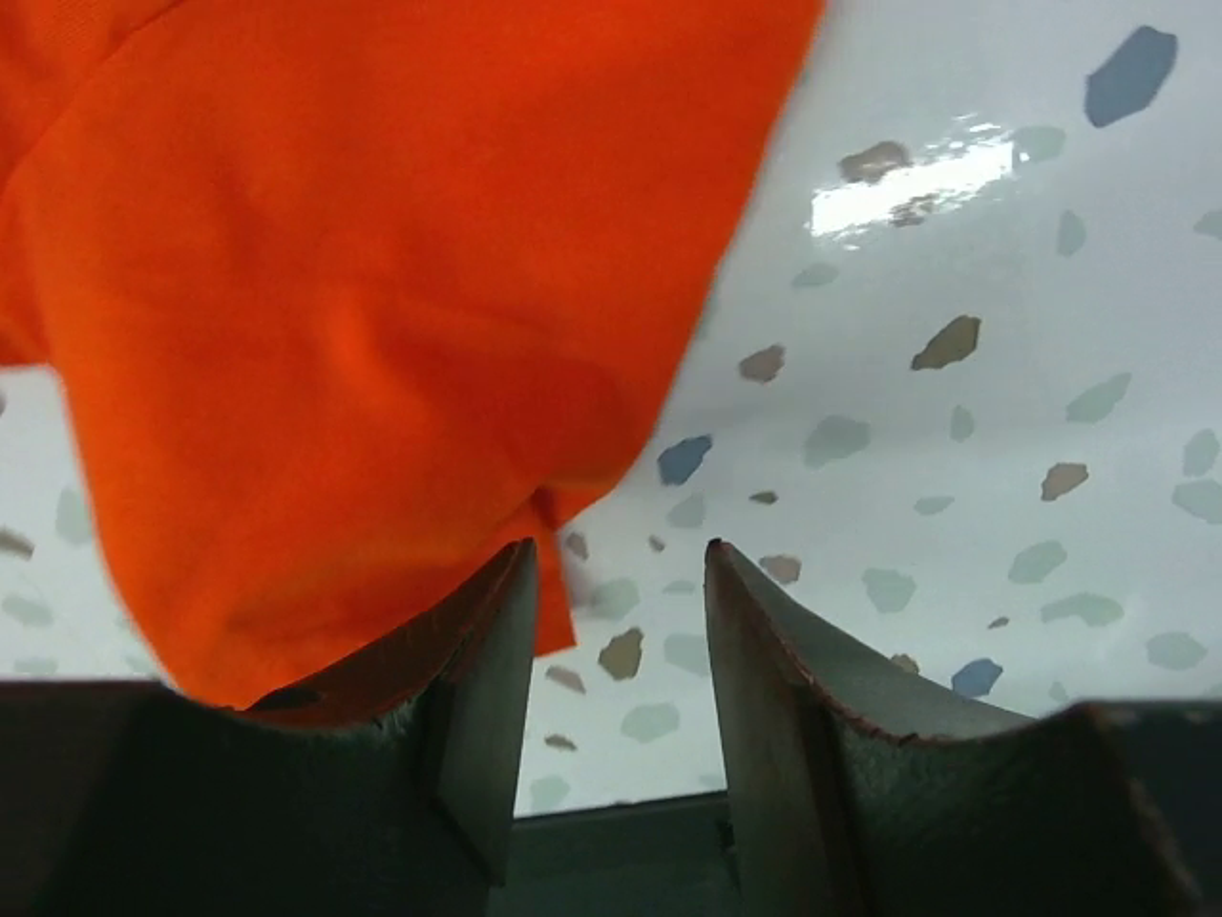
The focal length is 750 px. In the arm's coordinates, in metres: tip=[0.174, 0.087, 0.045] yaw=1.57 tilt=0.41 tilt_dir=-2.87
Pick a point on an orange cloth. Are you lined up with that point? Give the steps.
Orange cloth: at (358, 266)
Spot straight below the gripper: (637, 477)
Offset right in the picture ≈ -0.055 m
Offset up in the picture ≈ 0.052 m
Picture right, in the arm's axes = (cos(yaw), sin(yaw)) = (cos(1.57), sin(1.57)) = (0.001, 1.000)
Picture up, in the arm's axes = (-sin(yaw), cos(yaw)) = (-1.000, 0.001)
Move = offset right · picture right + offset up · picture up = -0.055 · (0.001, 1.000) + 0.052 · (-1.000, 0.001) = (-0.052, -0.055) m
New position = tip + move = (0.174, 0.087) + (-0.052, -0.055) = (0.122, 0.032) m
Distance to move = √((-0.052)² + (-0.055)²) = 0.076 m
Lined up (within 0.02 m)? 0.076 ≥ 0.02, so no
